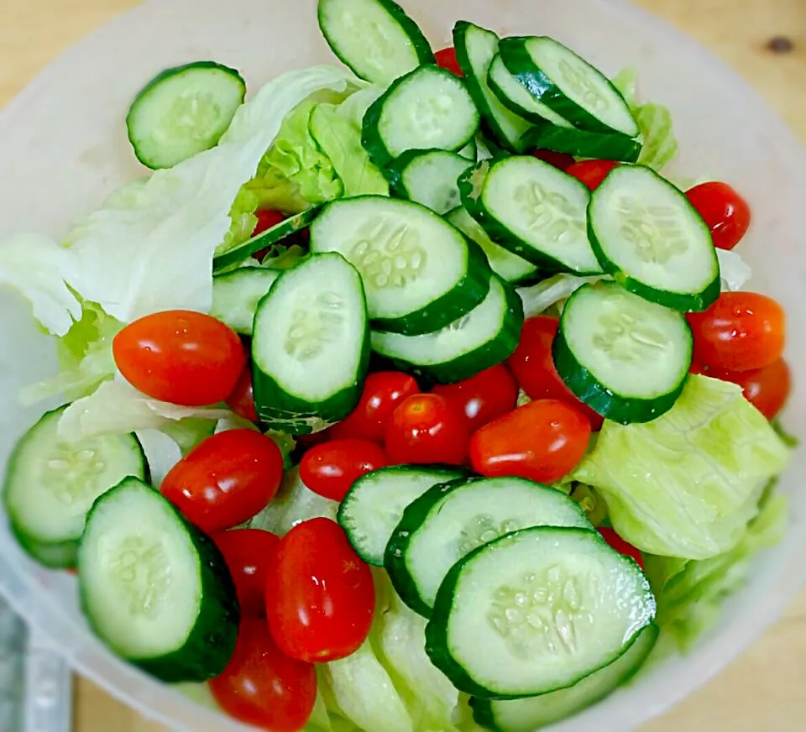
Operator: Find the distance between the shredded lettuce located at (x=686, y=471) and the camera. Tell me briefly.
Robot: It's about 34.1 cm away.
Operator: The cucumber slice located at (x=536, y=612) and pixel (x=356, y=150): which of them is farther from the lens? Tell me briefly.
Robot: I think pixel (x=356, y=150).
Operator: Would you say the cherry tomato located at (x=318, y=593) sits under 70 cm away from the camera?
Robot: Yep
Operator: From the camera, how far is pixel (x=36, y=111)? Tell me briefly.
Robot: 39.2 cm from the camera.
